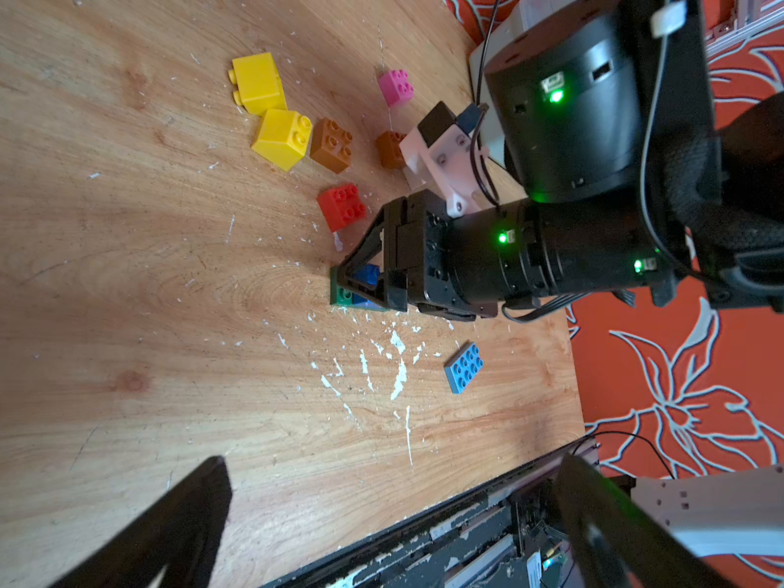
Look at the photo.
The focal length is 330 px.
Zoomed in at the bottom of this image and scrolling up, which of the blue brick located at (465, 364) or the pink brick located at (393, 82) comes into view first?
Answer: the blue brick
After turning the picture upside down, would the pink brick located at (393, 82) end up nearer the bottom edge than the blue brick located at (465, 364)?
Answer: yes
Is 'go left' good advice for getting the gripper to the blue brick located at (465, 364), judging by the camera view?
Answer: no
